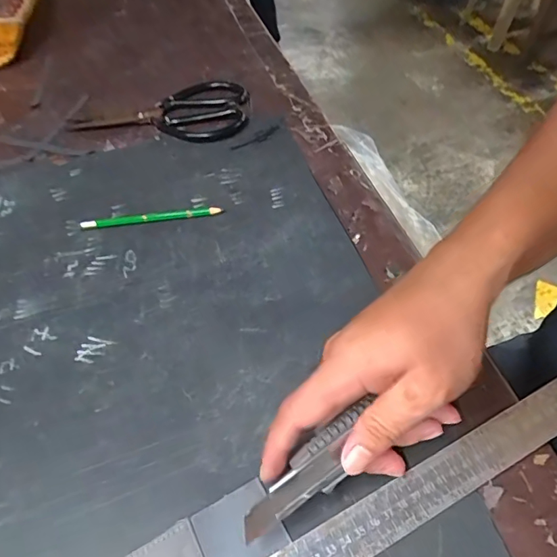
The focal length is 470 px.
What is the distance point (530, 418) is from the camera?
0.310 m

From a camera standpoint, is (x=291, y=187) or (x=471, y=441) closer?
(x=471, y=441)

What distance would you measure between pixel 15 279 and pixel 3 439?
0.504ft

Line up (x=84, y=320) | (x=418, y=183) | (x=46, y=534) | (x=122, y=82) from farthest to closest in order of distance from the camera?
(x=418, y=183) → (x=122, y=82) → (x=84, y=320) → (x=46, y=534)

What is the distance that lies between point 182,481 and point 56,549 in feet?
0.265

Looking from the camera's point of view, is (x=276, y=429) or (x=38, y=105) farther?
(x=38, y=105)

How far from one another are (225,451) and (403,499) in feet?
0.378

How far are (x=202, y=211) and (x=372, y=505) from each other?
293mm

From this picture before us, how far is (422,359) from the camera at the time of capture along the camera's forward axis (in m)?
0.248

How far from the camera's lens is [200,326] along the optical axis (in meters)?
0.375

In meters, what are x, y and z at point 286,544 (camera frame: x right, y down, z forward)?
(0.005, 0.154, 0.274)

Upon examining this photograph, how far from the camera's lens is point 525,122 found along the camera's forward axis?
1.908 metres

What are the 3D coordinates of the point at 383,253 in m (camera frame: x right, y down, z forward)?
(0.092, -0.022, 0.414)

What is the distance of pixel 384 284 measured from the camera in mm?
396

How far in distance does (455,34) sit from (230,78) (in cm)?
226.7

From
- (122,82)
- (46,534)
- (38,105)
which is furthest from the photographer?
(122,82)

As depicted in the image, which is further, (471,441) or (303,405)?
(471,441)

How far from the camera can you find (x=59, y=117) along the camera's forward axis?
1.991 ft

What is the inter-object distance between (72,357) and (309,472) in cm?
21.1

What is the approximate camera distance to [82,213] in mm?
478

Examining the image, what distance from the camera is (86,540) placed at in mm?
283

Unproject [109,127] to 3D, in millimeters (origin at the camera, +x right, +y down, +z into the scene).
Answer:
(-210, -187, 584)

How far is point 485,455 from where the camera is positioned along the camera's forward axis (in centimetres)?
29.7
